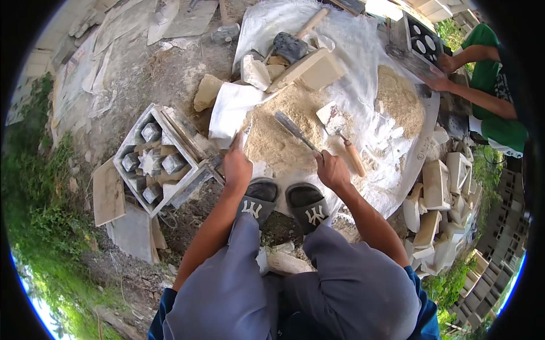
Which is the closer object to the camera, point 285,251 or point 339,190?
point 339,190

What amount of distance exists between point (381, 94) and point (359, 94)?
0.099 metres

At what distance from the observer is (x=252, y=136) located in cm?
50.7

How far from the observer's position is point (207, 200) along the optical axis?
55.7 centimetres

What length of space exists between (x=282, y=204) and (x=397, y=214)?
0.535 meters

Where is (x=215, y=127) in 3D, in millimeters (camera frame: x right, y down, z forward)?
(-138, -127, 426)

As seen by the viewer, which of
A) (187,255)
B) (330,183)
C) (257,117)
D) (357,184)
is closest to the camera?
(187,255)

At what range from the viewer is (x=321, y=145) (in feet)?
1.724

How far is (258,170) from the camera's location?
20.84 inches

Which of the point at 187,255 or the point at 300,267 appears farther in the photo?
the point at 300,267

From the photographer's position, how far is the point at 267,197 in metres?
0.515

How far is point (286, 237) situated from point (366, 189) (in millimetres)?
335

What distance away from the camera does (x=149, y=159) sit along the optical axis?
14.99 inches

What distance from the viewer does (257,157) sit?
524mm

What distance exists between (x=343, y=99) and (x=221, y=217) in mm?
503

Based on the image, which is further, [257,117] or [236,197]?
[257,117]

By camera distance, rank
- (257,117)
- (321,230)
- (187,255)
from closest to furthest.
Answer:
(187,255)
(321,230)
(257,117)

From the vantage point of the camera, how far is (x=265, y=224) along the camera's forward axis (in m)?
0.566

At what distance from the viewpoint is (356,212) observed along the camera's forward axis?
1.305 feet

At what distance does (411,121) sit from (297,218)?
575 mm

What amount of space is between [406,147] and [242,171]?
628 mm

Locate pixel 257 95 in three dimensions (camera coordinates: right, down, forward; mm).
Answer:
(-32, -216, 437)

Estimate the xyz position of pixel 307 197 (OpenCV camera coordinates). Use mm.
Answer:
(119, 67, 519)
